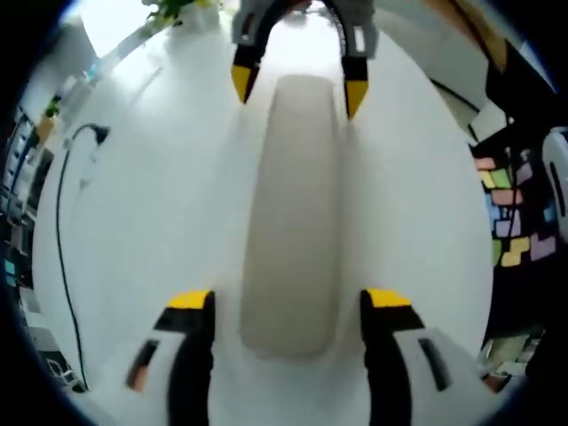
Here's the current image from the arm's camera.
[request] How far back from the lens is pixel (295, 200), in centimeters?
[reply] Looks like 11.2 cm.
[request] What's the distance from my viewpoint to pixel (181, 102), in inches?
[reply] That's 7.2 in.
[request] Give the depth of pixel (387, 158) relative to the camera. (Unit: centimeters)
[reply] That's 15.1 cm.
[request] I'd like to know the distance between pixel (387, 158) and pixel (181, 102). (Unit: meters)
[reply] Estimated: 0.254 m.
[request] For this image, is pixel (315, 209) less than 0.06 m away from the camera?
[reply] no
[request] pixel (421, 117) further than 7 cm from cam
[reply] yes
